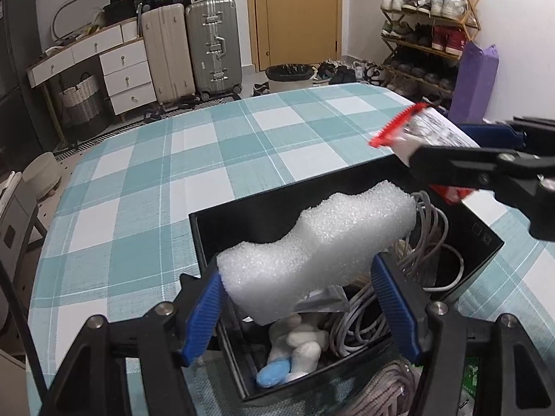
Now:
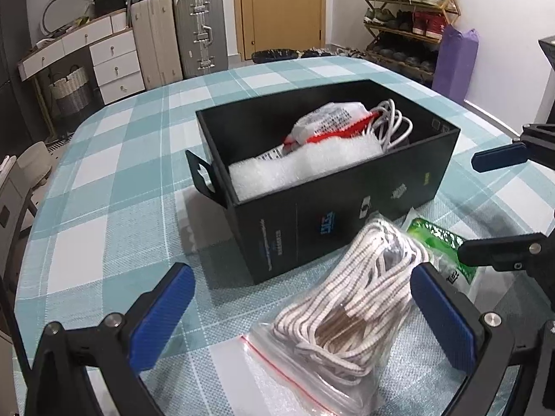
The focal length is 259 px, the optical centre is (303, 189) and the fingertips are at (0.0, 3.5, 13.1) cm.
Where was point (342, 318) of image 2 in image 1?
out of view
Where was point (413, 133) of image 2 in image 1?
[448, 235]
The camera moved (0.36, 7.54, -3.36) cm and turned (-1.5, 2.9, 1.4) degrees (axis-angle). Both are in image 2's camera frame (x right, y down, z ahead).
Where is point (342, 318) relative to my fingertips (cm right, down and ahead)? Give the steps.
Match in image 1: out of view, so can't triangulate
Estimated depth: about 12.2 cm
Right of the camera: about 2.1 cm
Down from the camera: about 6.7 cm
Offset = (right, down, depth) - fingertips = (2.1, 6.7, 12.2) - (0.0, 3.5, 13.1) = (2.1, 3.2, -0.9) cm
Between the fingers? no
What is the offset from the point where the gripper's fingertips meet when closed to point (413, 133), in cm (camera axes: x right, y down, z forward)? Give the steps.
Match in image 1: (448, 235)
Lens distortion: too large to triangulate
Estimated depth: about 21.4 cm
Right of the camera: about 9.9 cm
Down from the camera: about -5.1 cm
Offset = (right, down, depth) - fingertips = (9.9, -5.1, 21.4) - (0.0, 3.5, 13.1) = (9.9, -8.6, 8.3) cm
Between the fingers? no
